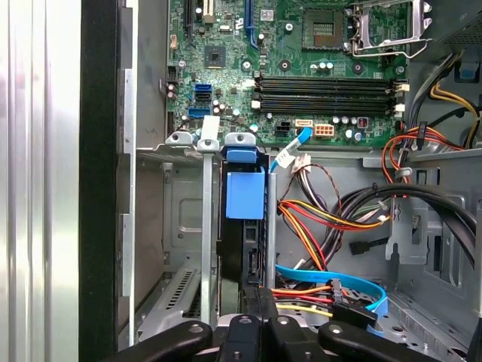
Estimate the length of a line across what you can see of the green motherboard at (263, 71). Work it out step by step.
Physical size ≈ 24.2 cm
Endpoints: (168, 70), (405, 74)
Apparent size = sqrt((405 - 168)^2 + (74 - 70)^2) = 237 px
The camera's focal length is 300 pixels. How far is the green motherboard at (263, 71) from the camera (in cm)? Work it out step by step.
Depth = focal length * physical size / apparent size = 300 * 24.2 / 237 = 30.6 cm
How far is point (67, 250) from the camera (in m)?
0.329
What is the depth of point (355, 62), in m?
0.303
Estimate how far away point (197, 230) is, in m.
0.323
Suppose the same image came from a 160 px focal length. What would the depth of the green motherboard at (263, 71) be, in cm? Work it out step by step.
Depth = focal length * physical size / apparent size = 160 * 24.2 / 237 = 16.3 cm
